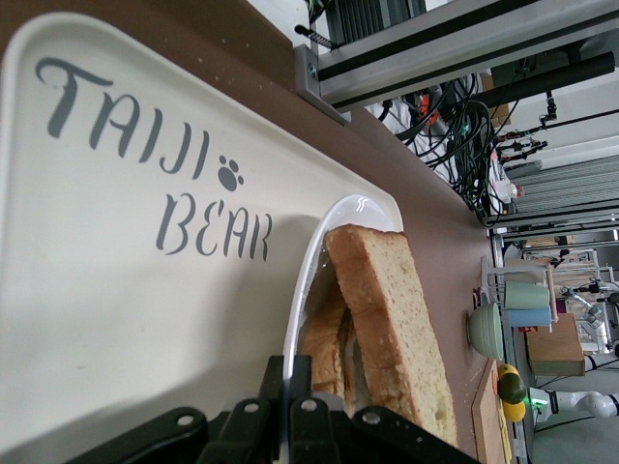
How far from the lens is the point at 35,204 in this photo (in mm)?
127

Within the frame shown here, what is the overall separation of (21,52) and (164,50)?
69mm

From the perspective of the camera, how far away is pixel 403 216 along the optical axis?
19.63 inches

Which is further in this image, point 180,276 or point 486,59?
point 486,59

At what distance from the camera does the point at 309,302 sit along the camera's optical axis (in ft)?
0.643

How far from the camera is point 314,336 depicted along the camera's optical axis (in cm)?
19.0

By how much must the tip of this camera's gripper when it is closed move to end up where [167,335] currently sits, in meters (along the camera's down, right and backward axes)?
(-0.018, -0.054, 0.000)

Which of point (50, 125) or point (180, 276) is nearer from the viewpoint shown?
point (50, 125)

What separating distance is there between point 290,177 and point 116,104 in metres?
0.130

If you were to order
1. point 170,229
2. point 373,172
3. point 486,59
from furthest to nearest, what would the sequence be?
point 373,172, point 486,59, point 170,229

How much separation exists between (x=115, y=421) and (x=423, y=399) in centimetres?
12.9

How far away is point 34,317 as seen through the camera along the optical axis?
4.81 inches

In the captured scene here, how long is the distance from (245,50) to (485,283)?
1009mm

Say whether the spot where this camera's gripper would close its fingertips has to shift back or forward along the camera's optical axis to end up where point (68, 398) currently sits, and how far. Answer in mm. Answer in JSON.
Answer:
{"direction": "back", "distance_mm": 37}

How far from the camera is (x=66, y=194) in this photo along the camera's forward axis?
13.6 centimetres

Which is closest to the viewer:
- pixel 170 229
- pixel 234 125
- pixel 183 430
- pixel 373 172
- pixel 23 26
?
pixel 183 430

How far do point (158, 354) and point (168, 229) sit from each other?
0.055m

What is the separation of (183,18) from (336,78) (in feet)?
0.452

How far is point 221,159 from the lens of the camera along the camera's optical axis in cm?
21.0

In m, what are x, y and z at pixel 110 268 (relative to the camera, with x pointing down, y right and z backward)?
(0.013, -0.080, -0.147)

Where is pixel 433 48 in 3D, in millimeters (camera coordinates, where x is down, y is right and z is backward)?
(-134, 86, -265)

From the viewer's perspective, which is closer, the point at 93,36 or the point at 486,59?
the point at 93,36

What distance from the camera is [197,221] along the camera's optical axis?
18.8 cm

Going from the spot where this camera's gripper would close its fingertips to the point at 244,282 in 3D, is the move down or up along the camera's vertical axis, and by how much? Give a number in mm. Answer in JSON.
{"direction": "up", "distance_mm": 36}

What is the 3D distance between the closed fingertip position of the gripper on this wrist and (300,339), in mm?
31

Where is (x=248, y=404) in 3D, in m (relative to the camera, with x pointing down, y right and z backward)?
(0.053, -0.020, -0.118)

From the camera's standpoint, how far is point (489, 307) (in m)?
0.780
